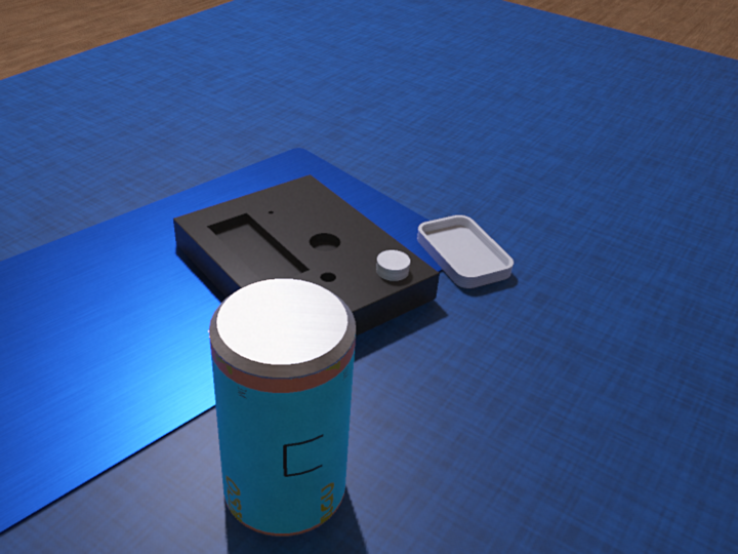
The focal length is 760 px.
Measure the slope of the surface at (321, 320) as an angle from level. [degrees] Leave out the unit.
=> 0
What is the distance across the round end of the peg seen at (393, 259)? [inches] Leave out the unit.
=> 0.9
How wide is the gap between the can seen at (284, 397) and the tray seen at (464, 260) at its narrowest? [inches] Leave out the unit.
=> 7.2
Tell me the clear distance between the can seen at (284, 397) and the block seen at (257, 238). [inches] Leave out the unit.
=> 2.3
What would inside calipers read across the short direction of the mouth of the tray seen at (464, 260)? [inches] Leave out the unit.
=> 1.7
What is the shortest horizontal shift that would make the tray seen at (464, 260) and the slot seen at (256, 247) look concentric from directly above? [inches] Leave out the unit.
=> 6.3
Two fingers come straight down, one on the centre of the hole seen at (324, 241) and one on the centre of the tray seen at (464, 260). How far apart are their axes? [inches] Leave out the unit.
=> 4.4
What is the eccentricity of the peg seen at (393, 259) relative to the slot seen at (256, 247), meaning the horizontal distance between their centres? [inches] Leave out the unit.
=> 3.9
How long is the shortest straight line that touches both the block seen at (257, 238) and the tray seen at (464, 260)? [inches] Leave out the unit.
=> 1.0
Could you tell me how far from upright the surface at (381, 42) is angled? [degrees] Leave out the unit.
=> 90
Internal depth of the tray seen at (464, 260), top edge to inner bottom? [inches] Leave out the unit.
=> 0.3
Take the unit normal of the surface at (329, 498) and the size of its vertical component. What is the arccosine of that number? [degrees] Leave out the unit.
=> 90
